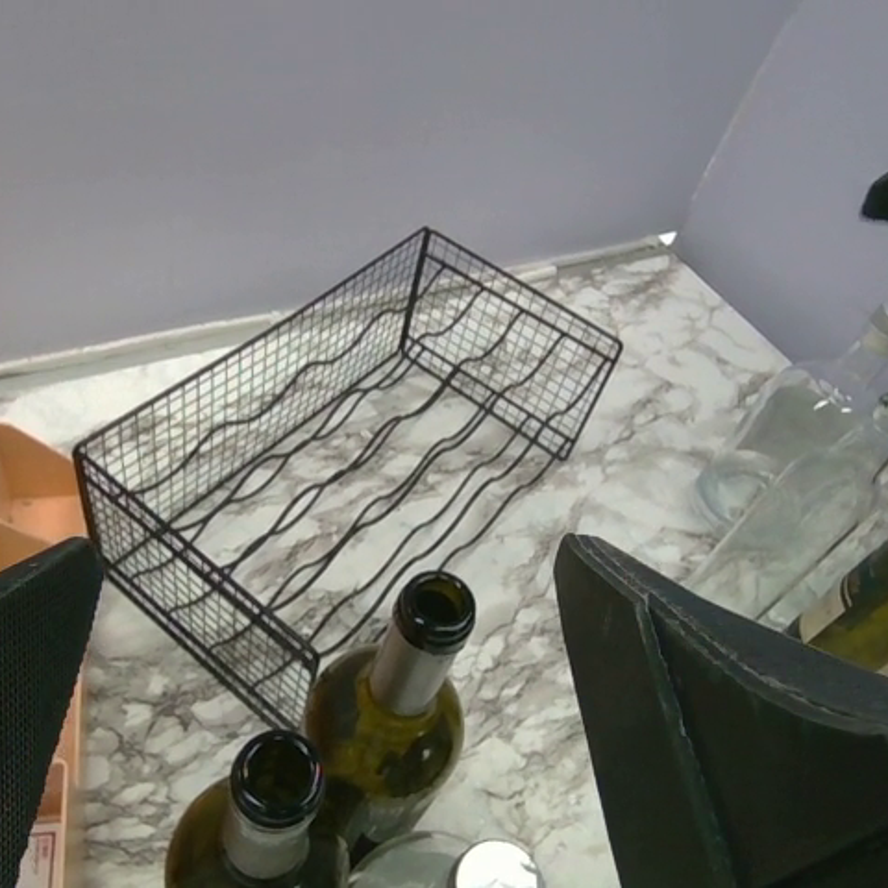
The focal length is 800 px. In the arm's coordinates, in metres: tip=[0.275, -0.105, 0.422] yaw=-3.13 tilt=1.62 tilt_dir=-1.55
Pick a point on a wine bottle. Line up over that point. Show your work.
Wine bottle: pixel (245, 846)
Going straight down, the gripper lands at: (276, 793)
Error right in the picture ~ -0.007 m
Error up in the picture ~ -0.005 m
Picture right, in the arm's axes = (cos(yaw), sin(yaw)) = (cos(-3.13), sin(-3.13)) = (-1.000, -0.012)
Picture up, in the arm's axes = (-sin(yaw), cos(yaw)) = (0.012, -1.000)
Move = error right * picture right + error up * picture up = -0.007 * (-1.000, -0.012) + (-0.005) * (0.012, -1.000) = (0.007, 0.005) m
Goal = tip + move = (0.275, -0.105) + (0.007, 0.005) = (0.282, -0.100) m
Length of the move = sqrt(0.007**2 + 0.005**2) = 0.009 m
Lined up to begin with (within 0.02 m)? 0.009 < 0.02, so yes
